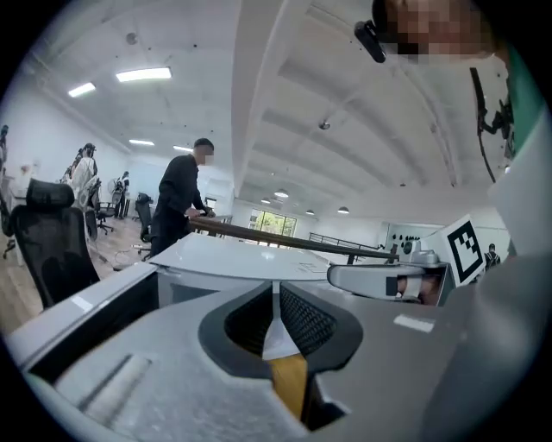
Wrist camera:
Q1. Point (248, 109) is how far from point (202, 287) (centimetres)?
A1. 154.0 centimetres

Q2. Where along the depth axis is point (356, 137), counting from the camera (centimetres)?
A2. 232.2 centimetres

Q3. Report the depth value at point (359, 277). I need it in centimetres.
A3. 12.8 centimetres

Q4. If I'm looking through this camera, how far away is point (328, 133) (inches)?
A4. 97.5 inches

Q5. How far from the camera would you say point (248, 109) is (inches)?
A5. 42.6 inches

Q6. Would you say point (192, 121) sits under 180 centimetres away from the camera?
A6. No

